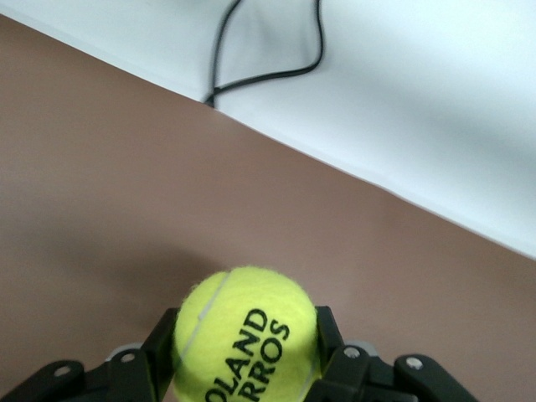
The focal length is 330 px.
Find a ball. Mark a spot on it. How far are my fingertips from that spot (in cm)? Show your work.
Where the fingertips would meet: at (248, 320), depth ≈ 16.4 cm
Ball: at (246, 347), depth ≈ 11.7 cm
Forward = object depth - fingertip depth = 11.7 - 16.4 = -4.7 cm
Right of the fingertips ≈ 0.2 cm
Down from the fingertips ≈ -0.7 cm
Distance = √(forward² + right² + down²) = √((-4.7)² + 0.2² + (-0.7)²) = 4.8 cm
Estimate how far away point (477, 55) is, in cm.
35.5
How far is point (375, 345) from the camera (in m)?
0.28
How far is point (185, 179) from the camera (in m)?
0.29
